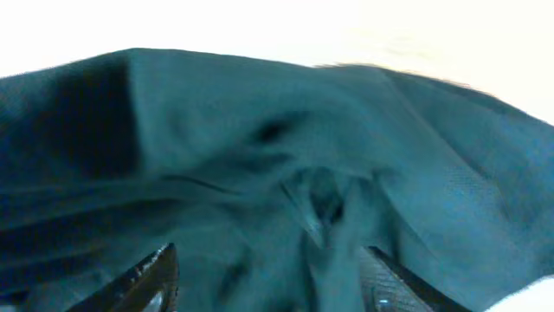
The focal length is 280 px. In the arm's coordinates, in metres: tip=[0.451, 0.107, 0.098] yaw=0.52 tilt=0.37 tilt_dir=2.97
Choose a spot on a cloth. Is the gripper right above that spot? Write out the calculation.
Cloth: at (273, 164)
Spot straight below the gripper: (317, 181)
Error right in the image ≈ -0.029 m
Error up in the image ≈ 0.010 m
Image right, in the arm's axes = (cos(yaw), sin(yaw)) = (cos(0.52), sin(0.52)) = (0.868, 0.497)
Image up, in the arm's axes = (-sin(yaw), cos(yaw)) = (-0.497, 0.868)
Move = error right * image right + error up * image up = -0.029 * (0.868, 0.497) + 0.010 * (-0.497, 0.868) = (-0.030, -0.006) m
New position = tip + move = (0.451, 0.107) + (-0.030, -0.006) = (0.421, 0.101) m
Distance to move = sqrt((-0.030)^2 + (-0.006)^2) = 0.031 m
Lined up (within 0.02 m)? 0.031 >= 0.02, so no
